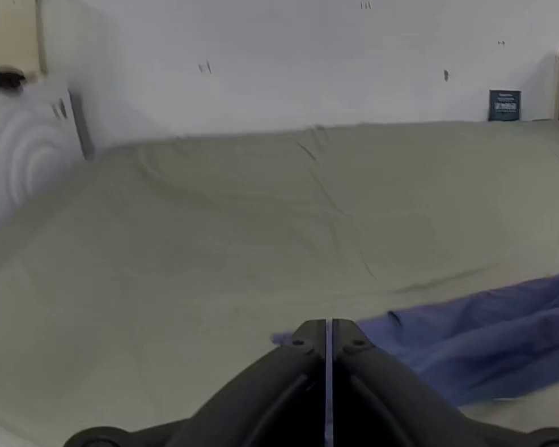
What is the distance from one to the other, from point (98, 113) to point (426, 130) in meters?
1.387

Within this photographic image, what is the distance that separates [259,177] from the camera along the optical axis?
2.480ft

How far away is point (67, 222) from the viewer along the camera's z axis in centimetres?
64.4

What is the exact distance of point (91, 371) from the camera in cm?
32.4

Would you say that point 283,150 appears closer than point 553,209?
No

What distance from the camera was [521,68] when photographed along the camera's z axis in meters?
1.022

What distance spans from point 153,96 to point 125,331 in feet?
3.694

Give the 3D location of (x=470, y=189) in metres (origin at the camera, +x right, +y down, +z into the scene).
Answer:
(0.393, -0.063, 0.585)

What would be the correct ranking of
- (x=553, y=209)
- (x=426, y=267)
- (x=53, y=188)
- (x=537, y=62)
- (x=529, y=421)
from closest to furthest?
1. (x=529, y=421)
2. (x=426, y=267)
3. (x=553, y=209)
4. (x=53, y=188)
5. (x=537, y=62)

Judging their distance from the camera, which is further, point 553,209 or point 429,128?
point 429,128

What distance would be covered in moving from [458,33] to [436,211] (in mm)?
966

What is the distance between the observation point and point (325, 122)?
48.55 inches

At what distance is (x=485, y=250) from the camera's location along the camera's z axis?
419mm

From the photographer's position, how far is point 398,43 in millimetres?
1049

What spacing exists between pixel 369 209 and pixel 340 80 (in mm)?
782

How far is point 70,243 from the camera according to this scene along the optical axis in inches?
22.51

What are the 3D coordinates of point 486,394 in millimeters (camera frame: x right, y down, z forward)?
(183, 168, 233)

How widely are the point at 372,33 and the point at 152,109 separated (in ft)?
3.124

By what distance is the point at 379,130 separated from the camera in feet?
3.390

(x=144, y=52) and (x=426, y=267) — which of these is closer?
(x=426, y=267)

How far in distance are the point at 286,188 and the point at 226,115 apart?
27.77 inches

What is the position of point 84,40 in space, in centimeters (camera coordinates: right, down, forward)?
(-90.2, -75.9, 111.5)

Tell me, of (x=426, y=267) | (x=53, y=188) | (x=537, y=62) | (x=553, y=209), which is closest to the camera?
(x=426, y=267)
